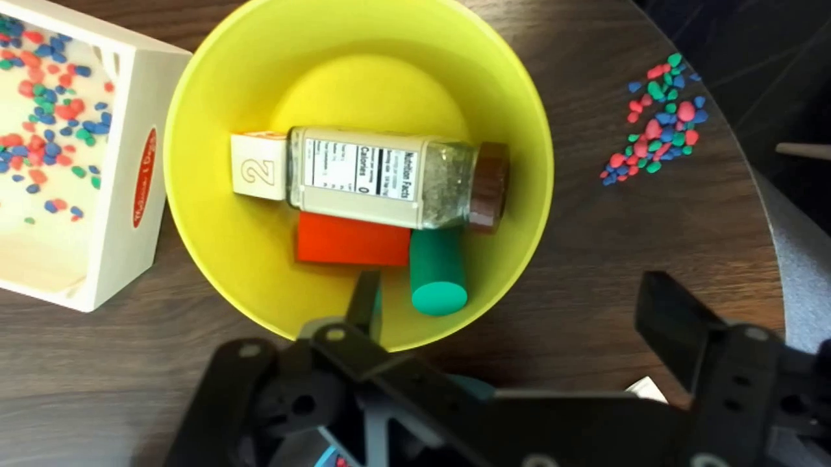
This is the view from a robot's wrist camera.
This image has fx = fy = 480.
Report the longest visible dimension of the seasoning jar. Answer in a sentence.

Judging from the image, the seasoning jar is about 10.8 cm long.

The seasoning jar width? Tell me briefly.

Edge to edge, the seasoning jar spans 4.3 cm.

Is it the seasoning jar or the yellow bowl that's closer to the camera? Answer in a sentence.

Comparing how far the seasoning jar and the yellow bowl are from the camera, the nearer is the seasoning jar.

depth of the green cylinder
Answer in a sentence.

The green cylinder has a depth from the camera of 23.9 cm.

